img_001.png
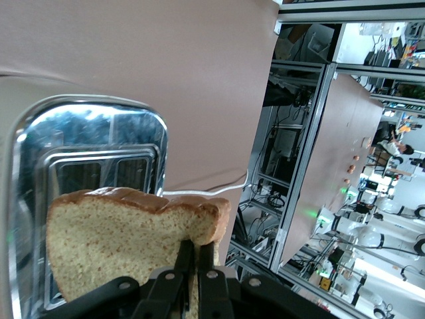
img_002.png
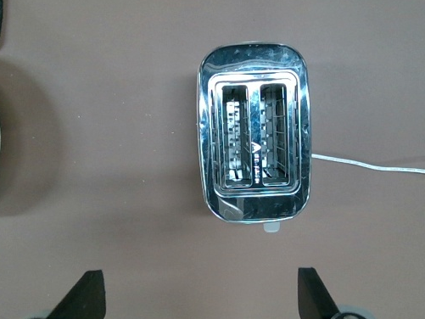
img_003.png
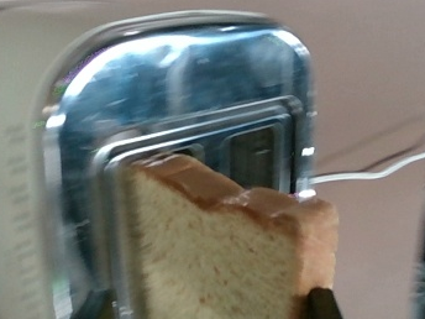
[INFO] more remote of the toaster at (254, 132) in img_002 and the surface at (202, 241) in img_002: the surface at (202, 241) in img_002
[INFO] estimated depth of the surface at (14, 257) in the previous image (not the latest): 67.3 cm
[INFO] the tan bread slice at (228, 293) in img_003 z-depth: 17.1 cm
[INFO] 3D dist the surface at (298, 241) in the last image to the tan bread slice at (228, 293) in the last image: 4.2 cm
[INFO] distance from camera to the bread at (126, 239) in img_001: 16.5 cm
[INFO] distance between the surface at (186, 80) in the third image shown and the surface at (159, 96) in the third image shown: 1.4 cm
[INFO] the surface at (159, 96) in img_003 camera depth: 19.1 cm
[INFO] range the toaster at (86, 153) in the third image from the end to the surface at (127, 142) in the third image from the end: 3.9 cm
